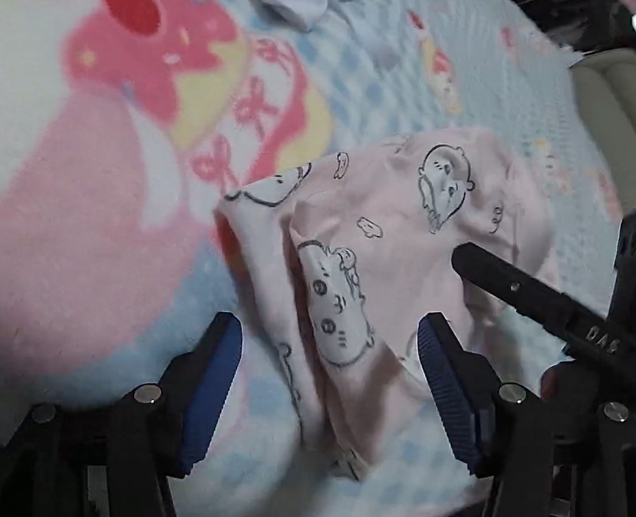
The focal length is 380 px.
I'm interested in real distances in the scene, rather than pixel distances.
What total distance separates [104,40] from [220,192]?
61 millimetres

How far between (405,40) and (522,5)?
79.48 inches

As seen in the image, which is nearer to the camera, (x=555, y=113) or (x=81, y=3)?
(x=81, y=3)

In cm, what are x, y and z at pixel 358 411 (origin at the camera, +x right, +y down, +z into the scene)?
(1.4, 5.3, 12.2)

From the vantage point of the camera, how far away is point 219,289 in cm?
10.1

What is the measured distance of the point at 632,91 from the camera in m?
0.960

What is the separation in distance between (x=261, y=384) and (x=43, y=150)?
8.7 cm

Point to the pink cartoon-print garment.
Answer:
[396,245]

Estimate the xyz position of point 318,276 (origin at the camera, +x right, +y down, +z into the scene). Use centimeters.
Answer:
(0.0, 0.5, 11.5)

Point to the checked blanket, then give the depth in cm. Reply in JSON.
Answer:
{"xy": [30, 93], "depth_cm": 6.0}

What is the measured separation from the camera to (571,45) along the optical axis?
1619 mm

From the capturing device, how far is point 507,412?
0.223 feet

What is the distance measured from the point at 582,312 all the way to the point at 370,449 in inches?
4.12

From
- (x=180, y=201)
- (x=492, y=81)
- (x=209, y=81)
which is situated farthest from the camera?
(x=492, y=81)

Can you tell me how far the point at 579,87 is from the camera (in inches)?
42.55

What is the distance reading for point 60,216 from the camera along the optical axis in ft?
0.207

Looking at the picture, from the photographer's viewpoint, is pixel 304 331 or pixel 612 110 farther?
pixel 612 110

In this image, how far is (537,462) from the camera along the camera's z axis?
52mm

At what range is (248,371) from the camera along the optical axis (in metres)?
0.106
